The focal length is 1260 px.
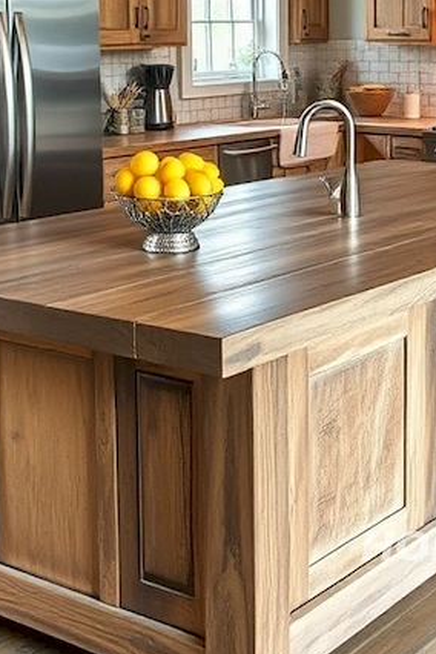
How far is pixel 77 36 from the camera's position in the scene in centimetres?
553

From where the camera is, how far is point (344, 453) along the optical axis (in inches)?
115

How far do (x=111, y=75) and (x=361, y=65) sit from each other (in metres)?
1.96

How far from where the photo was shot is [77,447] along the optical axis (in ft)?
9.67

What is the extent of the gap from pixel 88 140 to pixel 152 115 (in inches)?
48.6

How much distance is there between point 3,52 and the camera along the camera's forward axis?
5.21 m

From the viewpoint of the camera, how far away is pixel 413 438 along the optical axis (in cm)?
317

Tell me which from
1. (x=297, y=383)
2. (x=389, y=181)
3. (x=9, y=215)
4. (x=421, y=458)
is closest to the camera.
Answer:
(x=297, y=383)

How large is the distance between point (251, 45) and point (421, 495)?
5.07 meters

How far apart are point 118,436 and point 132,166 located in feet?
2.30

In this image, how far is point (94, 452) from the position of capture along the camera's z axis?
2.90 metres

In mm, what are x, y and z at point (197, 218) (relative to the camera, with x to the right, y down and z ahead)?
(-52, -271, 3152)

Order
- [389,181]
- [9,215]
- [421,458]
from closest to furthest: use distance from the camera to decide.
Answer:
[421,458] < [389,181] < [9,215]

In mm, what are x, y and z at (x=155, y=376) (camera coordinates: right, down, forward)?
(-133, 105, 2737)

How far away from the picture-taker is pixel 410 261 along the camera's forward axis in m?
2.97

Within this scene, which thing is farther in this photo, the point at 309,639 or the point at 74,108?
the point at 74,108

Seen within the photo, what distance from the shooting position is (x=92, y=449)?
291cm

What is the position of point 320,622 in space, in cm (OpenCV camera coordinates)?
(23, 65, 288)

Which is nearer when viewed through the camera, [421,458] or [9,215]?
[421,458]

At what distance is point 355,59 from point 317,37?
285 millimetres

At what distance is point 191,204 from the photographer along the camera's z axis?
3.11 metres

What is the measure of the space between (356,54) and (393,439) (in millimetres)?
5295

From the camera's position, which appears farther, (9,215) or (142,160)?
(9,215)
